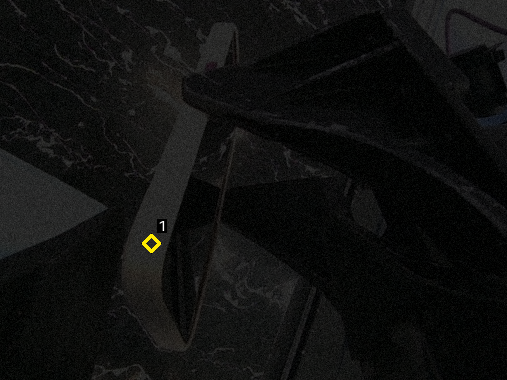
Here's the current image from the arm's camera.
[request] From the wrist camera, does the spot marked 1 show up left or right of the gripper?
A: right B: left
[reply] B
